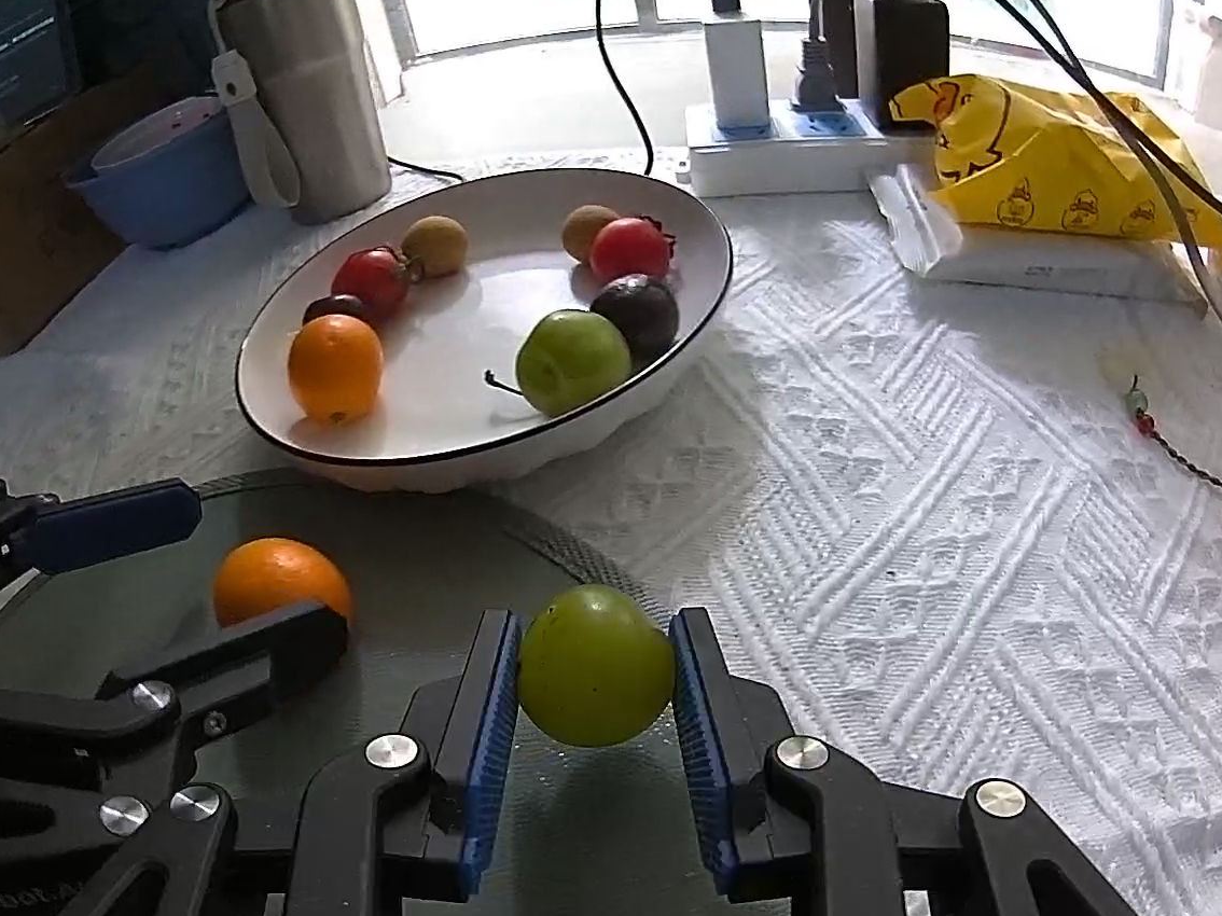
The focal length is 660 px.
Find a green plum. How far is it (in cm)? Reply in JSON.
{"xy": [592, 660], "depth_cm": 10.6}
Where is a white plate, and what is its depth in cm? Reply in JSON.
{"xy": [442, 431], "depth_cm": 20.3}
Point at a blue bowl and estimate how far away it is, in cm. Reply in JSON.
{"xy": [172, 193], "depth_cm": 34.5}
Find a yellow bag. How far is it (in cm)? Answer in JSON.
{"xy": [1023, 158], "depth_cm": 18.0}
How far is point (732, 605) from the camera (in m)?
0.151
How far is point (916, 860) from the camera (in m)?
0.062
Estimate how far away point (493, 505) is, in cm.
18.5
